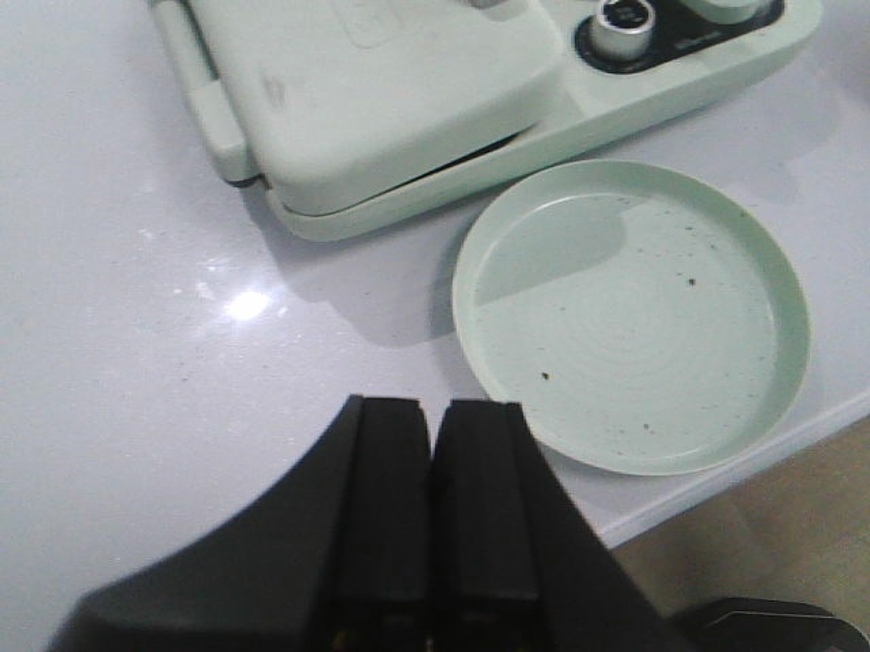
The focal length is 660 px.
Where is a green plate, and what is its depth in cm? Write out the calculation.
Pixel: (627, 304)
Endpoints: (458, 260), (802, 374)
Size in pixels = sqrt((802 - 458)^2 + (374 - 260)^2) = 362 px
Physical size ≈ 18.5 cm
Distance = focal length * physical size / size in pixels = 660 * 18.5 / 362 = 33.7 cm
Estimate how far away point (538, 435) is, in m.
0.329
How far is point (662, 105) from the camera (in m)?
0.381
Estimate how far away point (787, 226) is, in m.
0.396
